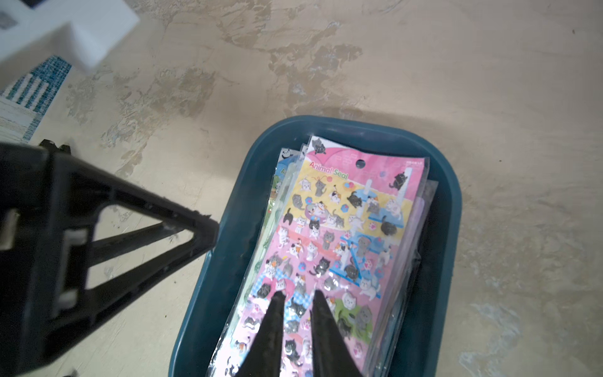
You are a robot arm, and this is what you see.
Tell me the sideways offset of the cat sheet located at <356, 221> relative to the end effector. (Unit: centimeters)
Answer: That's 4.6 centimeters to the right.
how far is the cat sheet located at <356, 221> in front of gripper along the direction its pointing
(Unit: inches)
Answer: Around 3.1 inches forward.
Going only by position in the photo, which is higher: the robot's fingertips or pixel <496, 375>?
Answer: In the photo, the robot's fingertips appear higher than pixel <496, 375>.
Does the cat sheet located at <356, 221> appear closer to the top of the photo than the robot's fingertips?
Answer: Yes.
